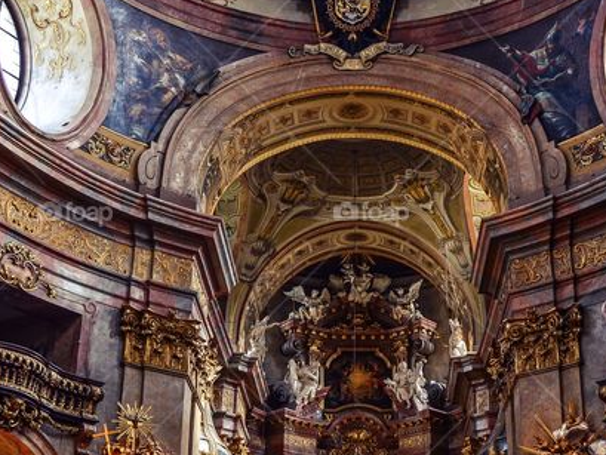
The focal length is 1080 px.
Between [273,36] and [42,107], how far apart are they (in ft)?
18.1

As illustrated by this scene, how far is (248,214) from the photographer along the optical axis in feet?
93.5

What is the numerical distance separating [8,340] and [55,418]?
8.11ft

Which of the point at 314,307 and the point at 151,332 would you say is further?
the point at 314,307

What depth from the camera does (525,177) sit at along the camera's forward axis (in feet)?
63.9

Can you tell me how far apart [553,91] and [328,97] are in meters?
4.87

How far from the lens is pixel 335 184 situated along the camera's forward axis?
95.9 feet

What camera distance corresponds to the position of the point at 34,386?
630 inches

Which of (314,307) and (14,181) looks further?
(314,307)

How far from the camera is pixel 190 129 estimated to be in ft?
67.0

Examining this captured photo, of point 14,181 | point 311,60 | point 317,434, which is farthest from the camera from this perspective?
point 317,434

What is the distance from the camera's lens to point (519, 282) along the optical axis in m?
18.9

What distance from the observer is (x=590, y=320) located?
17.6 m

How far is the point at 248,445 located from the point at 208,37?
1167 cm

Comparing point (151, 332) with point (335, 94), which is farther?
point (335, 94)

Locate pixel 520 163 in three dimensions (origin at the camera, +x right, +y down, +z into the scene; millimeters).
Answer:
(3992, -1167, 19667)

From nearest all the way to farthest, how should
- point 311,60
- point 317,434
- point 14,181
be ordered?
1. point 14,181
2. point 311,60
3. point 317,434

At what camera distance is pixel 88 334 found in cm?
1741

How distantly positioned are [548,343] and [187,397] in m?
6.12

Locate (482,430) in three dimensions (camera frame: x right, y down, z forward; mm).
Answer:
(4210, 4762, 25140)

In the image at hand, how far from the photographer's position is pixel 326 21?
22.2m

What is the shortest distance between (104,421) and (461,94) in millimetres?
9454

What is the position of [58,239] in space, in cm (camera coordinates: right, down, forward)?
(-391, 19, 1745)
